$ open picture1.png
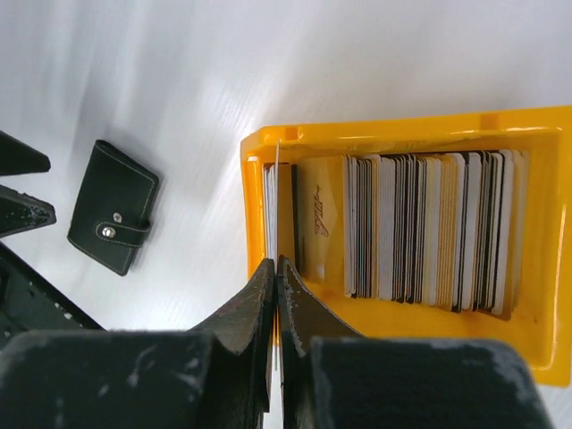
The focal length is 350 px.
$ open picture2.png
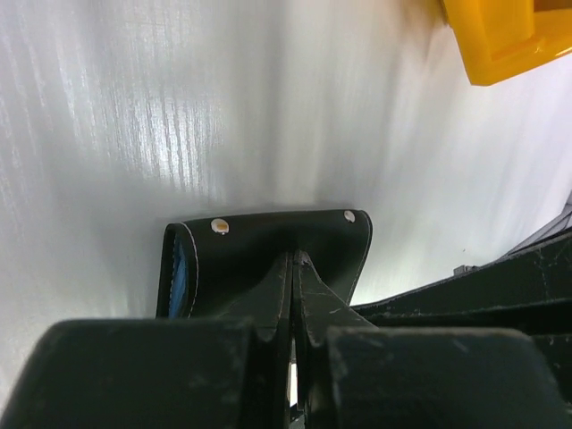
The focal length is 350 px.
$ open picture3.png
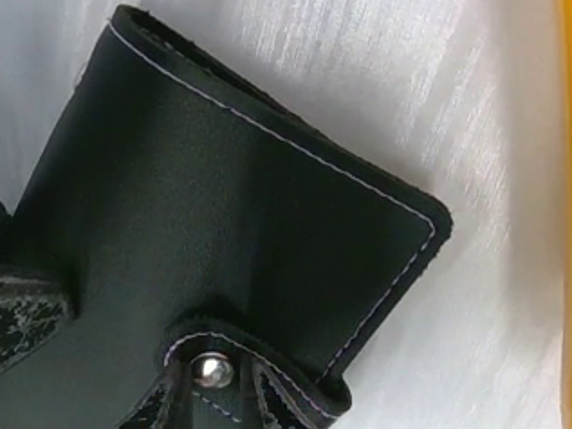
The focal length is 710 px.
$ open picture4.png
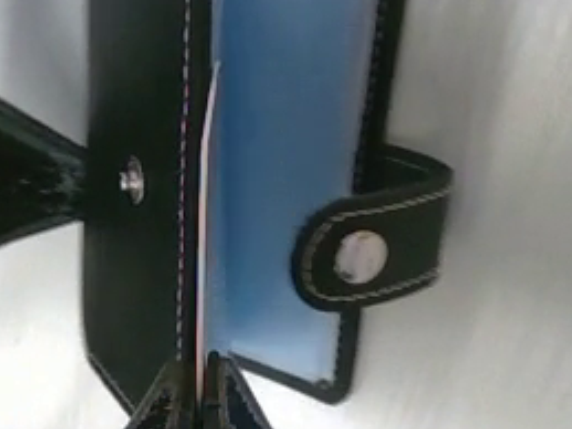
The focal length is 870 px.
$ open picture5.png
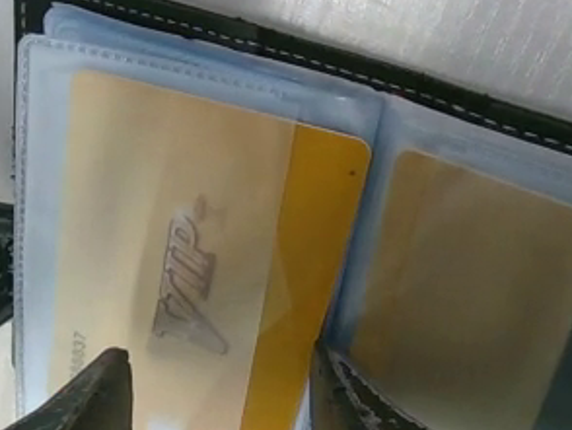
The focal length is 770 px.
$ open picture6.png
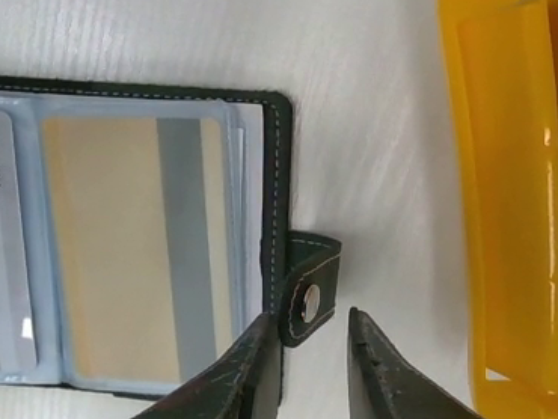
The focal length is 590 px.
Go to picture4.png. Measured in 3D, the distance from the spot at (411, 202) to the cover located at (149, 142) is 5.0 cm.
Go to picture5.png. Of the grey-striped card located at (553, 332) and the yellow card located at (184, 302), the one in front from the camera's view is the grey-striped card.
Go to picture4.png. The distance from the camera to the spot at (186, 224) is 15.3 cm.
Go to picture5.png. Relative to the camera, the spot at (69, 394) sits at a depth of 11.2 cm.
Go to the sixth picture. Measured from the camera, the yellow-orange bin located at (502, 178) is 13.3 cm away.
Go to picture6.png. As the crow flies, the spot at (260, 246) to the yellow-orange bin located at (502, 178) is 7.6 cm.
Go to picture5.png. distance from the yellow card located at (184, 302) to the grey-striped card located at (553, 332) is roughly 6.8 cm
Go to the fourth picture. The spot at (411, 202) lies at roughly 15.8 cm from the camera.
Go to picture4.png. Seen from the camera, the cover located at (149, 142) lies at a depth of 16.3 cm.
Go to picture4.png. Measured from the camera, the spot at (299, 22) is 17.1 cm away.
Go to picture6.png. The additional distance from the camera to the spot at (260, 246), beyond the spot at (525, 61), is 5.8 cm.
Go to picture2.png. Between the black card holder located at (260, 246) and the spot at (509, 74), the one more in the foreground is the black card holder located at (260, 246).
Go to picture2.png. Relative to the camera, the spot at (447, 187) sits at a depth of 24.8 cm.
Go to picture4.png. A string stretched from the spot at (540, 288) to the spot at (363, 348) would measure 4.3 cm.
